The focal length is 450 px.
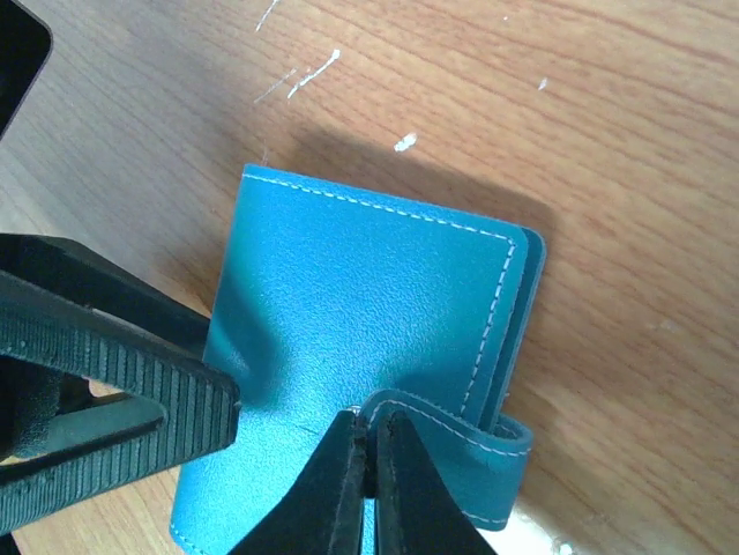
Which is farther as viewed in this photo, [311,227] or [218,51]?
[218,51]

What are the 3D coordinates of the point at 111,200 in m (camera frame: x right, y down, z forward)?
(-0.103, -0.030, 0.180)

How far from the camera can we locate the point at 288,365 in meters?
0.106

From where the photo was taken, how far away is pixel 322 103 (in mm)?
127

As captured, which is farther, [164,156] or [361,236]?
[164,156]

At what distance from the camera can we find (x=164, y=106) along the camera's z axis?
0.536 ft

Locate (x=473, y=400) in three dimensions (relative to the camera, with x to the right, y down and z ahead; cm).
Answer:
(2.2, 2.6, 9.3)

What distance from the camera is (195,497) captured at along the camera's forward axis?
117mm

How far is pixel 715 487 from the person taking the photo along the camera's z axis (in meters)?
0.082

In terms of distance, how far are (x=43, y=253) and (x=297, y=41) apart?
9.7 centimetres

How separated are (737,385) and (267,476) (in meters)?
0.098

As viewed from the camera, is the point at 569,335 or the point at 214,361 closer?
the point at 569,335

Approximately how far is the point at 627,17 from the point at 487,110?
0.103ft

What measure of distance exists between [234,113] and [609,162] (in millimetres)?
110

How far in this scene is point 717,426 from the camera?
82 millimetres

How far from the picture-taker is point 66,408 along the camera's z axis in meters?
0.135

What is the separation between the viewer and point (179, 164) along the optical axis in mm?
159

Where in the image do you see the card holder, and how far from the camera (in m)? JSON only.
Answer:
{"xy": [359, 301], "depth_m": 0.101}
